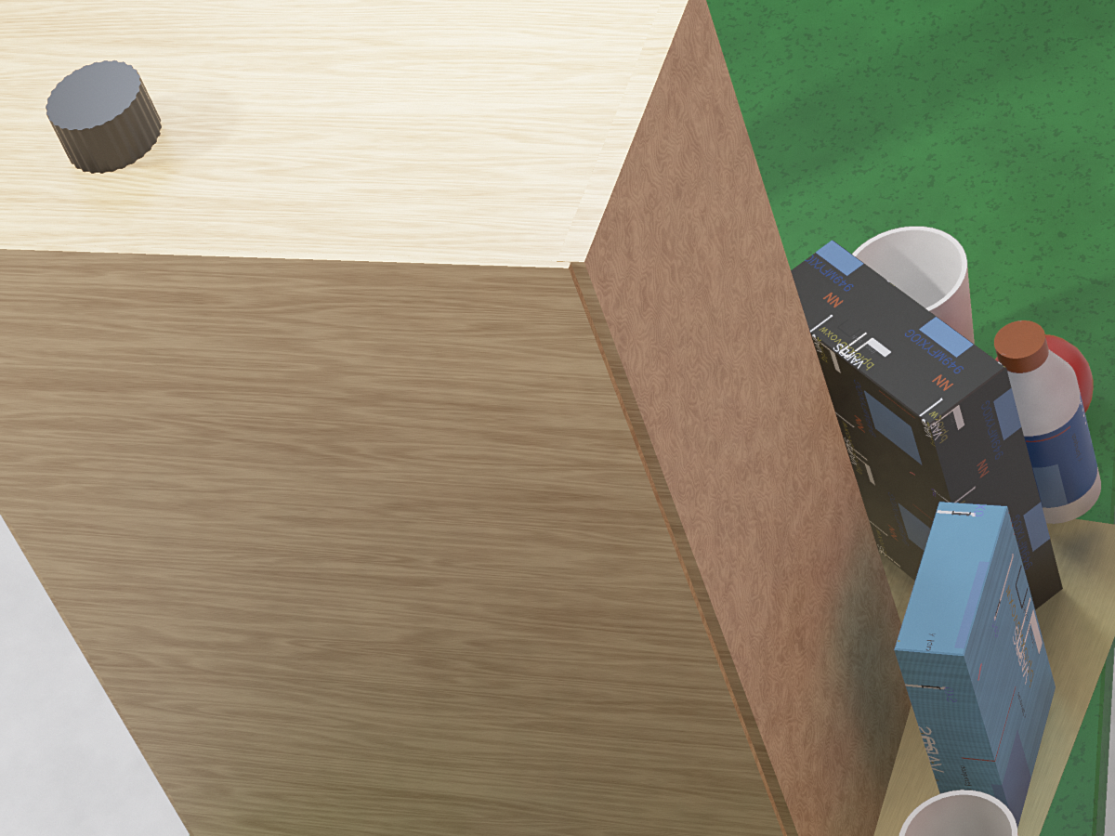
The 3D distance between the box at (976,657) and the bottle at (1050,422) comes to 0.22 metres.
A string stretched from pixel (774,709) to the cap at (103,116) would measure 0.47 metres.
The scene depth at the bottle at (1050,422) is 2.01 metres.
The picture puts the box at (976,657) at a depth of 1.84 metres.
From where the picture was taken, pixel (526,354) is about 1.58 metres away.
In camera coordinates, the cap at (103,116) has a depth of 1.63 metres.
